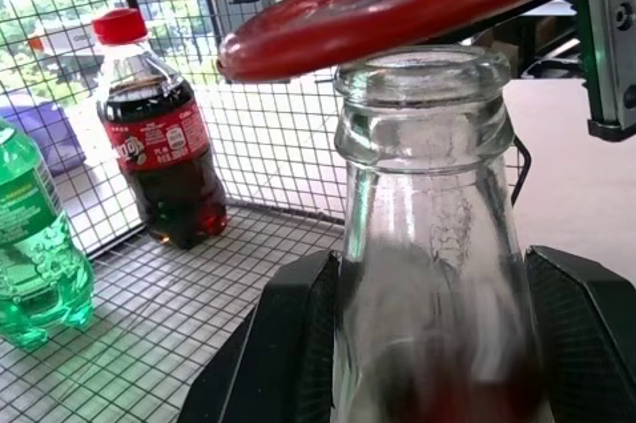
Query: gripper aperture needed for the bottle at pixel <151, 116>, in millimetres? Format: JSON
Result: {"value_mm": 56}
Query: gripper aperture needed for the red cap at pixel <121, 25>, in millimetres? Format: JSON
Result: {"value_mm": 28}
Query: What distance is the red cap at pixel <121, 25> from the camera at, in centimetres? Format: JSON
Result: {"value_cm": 30.4}
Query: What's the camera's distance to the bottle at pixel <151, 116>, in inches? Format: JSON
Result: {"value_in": 12.2}
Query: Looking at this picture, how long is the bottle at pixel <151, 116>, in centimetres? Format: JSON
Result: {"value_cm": 15.2}
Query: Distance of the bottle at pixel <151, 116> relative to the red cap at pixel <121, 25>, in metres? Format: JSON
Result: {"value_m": 0.054}
